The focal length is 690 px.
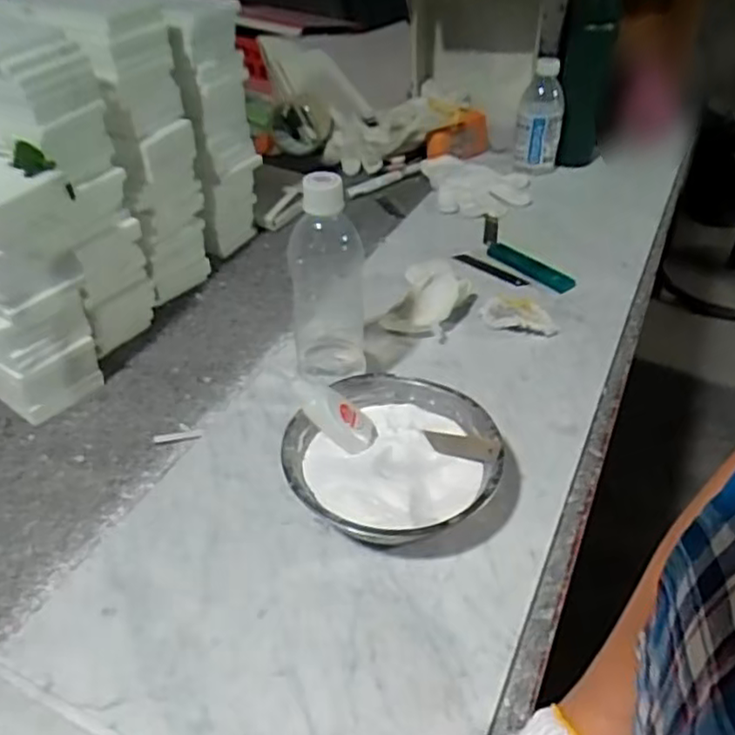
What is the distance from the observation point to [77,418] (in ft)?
2.125

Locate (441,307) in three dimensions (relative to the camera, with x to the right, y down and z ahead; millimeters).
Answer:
(77, -62, 717)

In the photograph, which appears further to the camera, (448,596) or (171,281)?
(171,281)

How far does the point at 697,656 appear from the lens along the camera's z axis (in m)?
0.202

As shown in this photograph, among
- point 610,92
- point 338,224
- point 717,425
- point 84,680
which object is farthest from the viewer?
point 717,425

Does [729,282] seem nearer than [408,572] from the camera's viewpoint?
No

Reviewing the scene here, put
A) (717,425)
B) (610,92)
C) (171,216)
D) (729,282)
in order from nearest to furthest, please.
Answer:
(171,216), (610,92), (717,425), (729,282)

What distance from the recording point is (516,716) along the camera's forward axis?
430 mm

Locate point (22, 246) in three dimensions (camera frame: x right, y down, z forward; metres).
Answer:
(-0.291, -0.102, 0.577)

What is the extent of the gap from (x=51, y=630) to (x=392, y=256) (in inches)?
22.45

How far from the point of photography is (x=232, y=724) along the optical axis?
417mm

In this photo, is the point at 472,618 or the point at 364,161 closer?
the point at 472,618

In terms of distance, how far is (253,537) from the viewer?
52.3cm

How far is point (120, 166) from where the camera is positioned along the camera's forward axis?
669mm

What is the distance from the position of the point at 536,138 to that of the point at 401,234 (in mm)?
310

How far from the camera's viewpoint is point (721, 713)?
0.609 feet

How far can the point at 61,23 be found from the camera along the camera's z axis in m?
0.688

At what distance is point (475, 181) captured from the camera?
1.025 m

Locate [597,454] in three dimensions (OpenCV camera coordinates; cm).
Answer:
(20.5, 7.7, 61.0)

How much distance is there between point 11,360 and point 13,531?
15.4 centimetres

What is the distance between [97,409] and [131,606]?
0.241m

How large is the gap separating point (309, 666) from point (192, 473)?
7.75 inches

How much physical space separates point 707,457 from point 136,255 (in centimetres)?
162.5
